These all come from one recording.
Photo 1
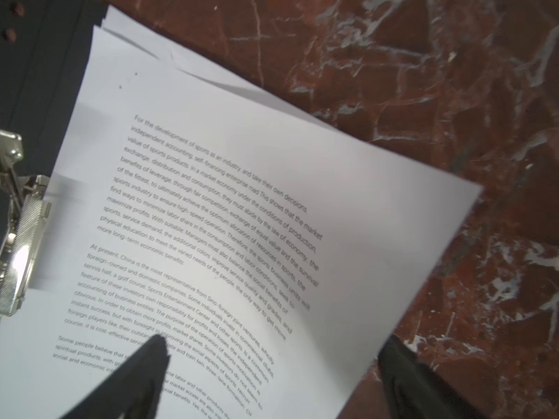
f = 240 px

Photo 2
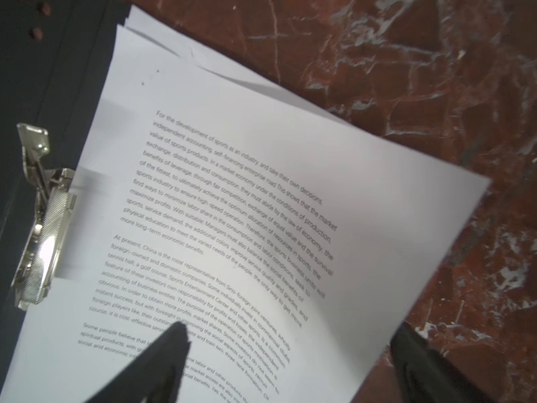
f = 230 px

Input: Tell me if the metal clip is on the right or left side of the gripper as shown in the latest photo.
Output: left
